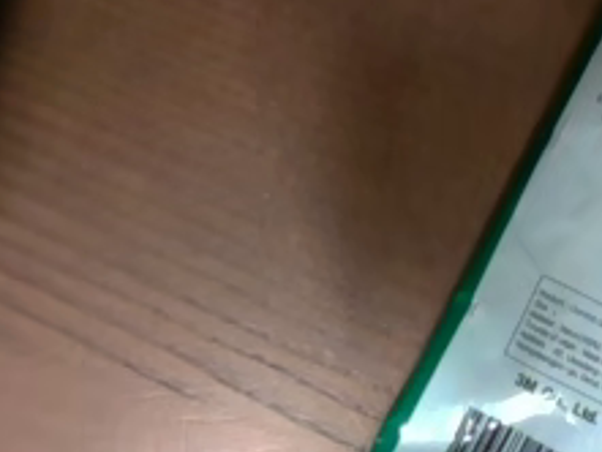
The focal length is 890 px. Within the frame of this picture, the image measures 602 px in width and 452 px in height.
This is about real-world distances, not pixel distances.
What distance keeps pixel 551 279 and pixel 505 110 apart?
0.153 ft

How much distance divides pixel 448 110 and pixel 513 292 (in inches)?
2.01

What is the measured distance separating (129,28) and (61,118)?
1.16 inches

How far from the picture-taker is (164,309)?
0.239 meters

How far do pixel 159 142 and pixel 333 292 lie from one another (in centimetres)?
6.0

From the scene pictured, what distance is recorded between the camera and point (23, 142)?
9.61 inches

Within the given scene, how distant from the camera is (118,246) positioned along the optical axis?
240 mm

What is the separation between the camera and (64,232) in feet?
0.795

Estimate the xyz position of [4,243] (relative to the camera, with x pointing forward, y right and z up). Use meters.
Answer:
(0.244, -0.076, -0.005)

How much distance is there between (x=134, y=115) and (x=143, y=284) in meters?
0.044

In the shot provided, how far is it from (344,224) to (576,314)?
0.064 meters

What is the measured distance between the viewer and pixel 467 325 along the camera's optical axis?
8.65 inches

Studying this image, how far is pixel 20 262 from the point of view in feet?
0.799

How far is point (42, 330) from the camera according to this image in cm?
24.3

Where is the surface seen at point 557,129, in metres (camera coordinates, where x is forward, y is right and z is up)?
(0.218, 0.065, 0.025)

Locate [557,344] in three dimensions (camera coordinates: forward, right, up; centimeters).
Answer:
(21.4, 6.4, -3.0)

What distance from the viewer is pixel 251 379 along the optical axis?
9.26 inches

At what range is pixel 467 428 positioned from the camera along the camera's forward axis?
8.55 inches
